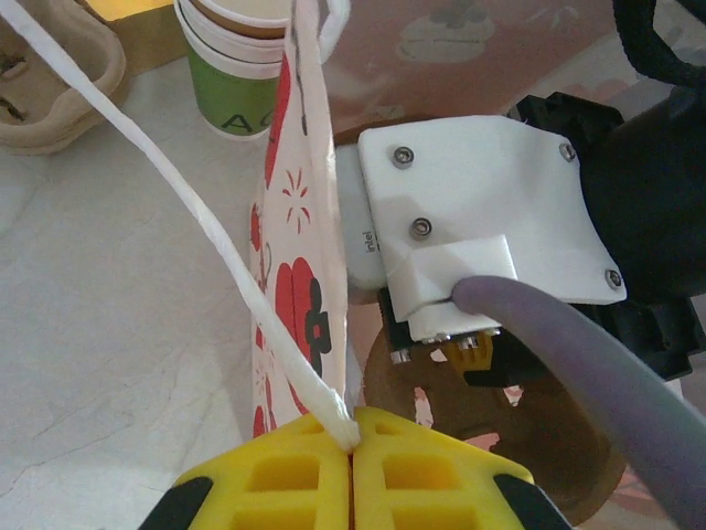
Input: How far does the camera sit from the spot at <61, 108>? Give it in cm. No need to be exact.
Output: Approximately 27 centimeters.
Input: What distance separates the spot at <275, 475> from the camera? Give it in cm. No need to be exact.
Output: Approximately 7 centimeters.
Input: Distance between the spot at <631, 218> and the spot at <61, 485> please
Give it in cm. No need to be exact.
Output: Approximately 33 centimeters.
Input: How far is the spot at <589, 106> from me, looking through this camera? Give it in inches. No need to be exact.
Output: Approximately 6 inches.
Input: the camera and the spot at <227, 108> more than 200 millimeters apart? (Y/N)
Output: Y.
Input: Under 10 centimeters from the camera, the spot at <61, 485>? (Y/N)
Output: N.
